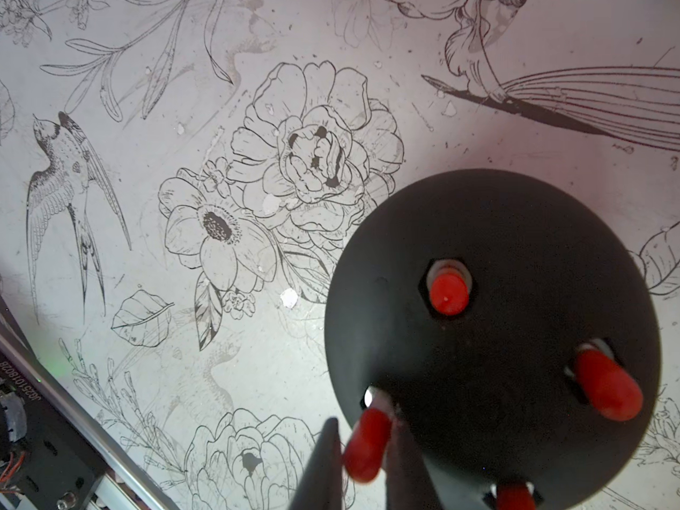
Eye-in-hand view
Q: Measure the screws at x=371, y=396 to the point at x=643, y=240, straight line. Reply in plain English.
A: Straight line: 16.6 cm.
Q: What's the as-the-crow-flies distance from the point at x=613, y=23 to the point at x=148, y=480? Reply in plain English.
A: About 40.7 cm apart.
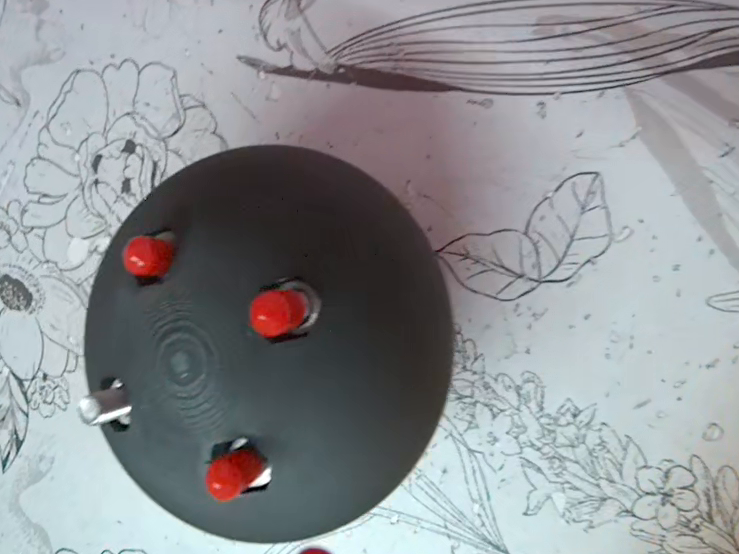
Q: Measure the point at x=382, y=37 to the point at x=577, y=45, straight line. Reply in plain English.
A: Straight line: 7.6 cm.
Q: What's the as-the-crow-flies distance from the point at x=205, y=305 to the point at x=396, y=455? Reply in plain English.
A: About 6.6 cm apart.
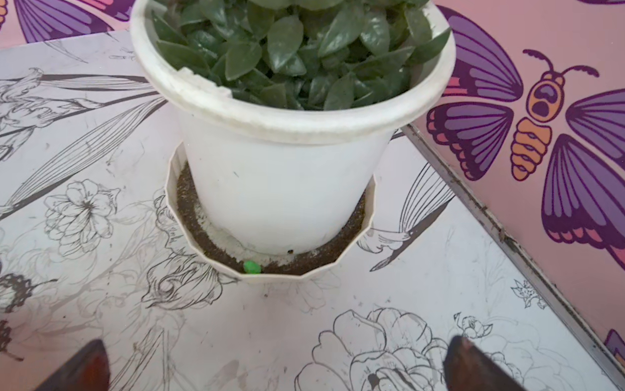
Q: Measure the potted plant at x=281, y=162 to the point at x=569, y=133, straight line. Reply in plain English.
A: Straight line: 24.5 cm.
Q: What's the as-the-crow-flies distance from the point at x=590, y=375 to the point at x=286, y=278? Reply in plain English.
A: About 20.2 cm apart.
